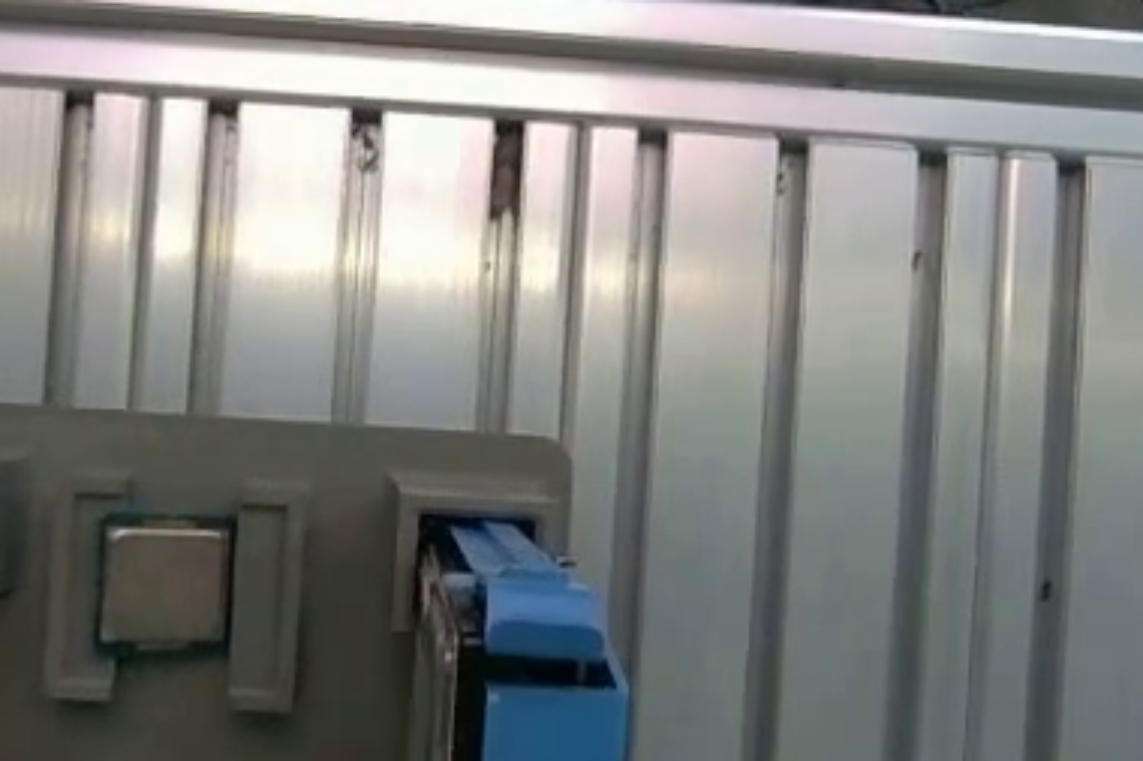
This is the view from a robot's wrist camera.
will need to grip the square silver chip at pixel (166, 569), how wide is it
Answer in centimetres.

3.2

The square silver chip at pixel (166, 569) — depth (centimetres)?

31.0

